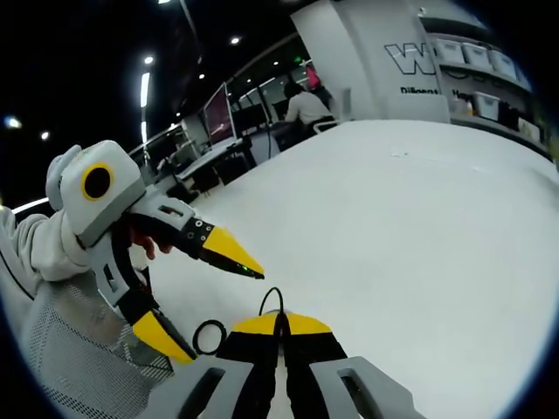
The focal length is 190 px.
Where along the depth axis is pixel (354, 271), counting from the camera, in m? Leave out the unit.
0.180

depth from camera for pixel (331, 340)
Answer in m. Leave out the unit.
0.069

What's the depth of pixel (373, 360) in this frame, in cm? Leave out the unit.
10.0

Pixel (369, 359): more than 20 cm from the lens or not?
No.

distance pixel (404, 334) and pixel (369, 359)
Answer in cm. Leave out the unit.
3.6

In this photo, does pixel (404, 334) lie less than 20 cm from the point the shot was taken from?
Yes.

